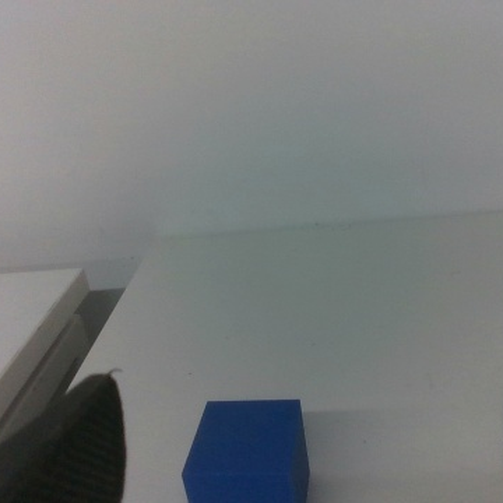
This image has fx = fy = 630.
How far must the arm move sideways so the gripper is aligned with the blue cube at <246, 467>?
0.026 meters to the left
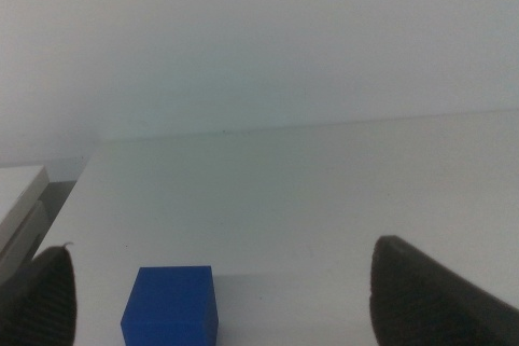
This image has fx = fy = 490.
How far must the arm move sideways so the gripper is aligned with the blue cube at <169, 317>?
0.026 meters to the left
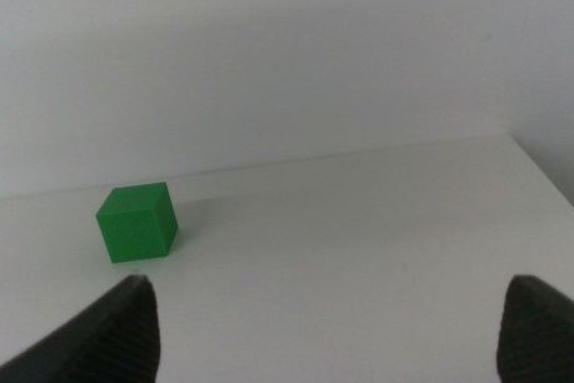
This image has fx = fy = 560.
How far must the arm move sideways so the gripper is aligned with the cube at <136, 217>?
0.147 meters to the left
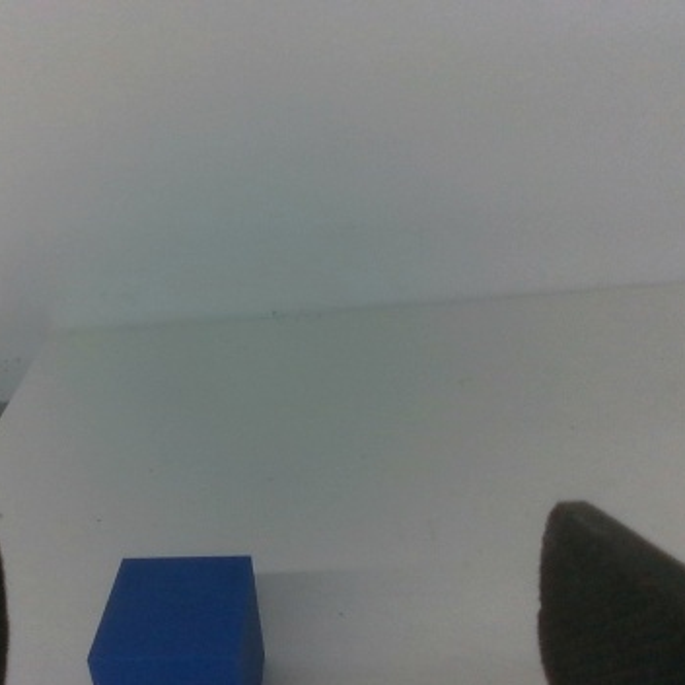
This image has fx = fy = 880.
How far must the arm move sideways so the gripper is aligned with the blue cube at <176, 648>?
0.026 meters to the left
